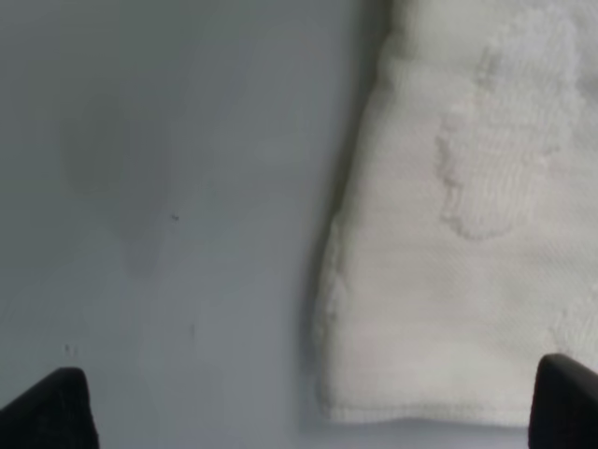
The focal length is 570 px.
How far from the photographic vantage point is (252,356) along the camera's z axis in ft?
0.546

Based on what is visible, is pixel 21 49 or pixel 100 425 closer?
pixel 21 49

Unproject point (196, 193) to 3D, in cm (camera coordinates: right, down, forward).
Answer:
(-2.6, -0.8, 14.4)

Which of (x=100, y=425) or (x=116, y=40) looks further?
(x=100, y=425)

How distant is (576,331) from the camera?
0.162 metres

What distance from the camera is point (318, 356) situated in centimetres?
15.3

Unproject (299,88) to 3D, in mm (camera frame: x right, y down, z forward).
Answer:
(0, -32, 132)

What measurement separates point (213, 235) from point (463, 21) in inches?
3.08

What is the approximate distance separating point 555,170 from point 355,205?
1.99 inches

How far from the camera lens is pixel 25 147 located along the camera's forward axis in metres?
0.138

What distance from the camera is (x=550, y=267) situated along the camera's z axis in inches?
5.98

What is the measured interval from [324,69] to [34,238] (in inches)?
3.38

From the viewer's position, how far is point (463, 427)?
0.180 m

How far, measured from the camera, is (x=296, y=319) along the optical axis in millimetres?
161

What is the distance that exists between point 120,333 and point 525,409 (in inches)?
4.65

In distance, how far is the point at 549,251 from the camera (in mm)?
150

